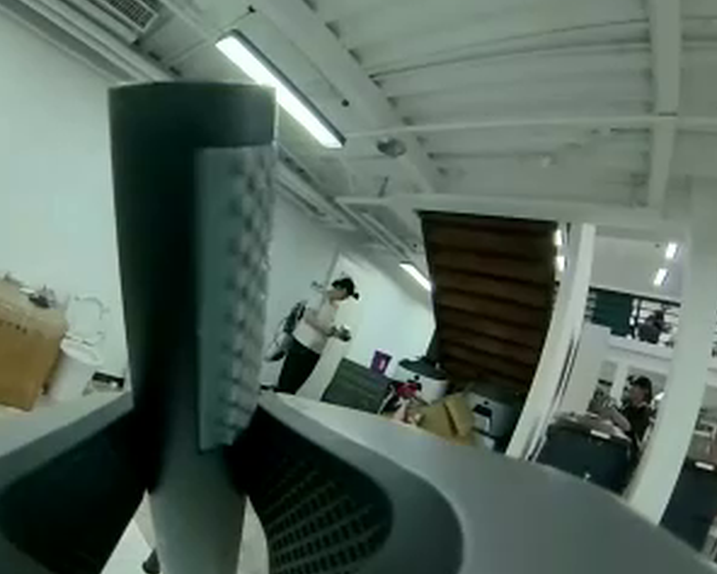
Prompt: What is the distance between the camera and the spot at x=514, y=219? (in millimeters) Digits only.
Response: 3484

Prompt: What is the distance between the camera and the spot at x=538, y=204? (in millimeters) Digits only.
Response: 2862

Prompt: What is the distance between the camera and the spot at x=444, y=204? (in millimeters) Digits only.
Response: 3381

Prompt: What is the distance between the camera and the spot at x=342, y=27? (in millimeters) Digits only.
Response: 1895

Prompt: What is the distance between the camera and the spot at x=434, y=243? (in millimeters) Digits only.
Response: 4112

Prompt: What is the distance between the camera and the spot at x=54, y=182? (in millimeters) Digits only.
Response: 2067

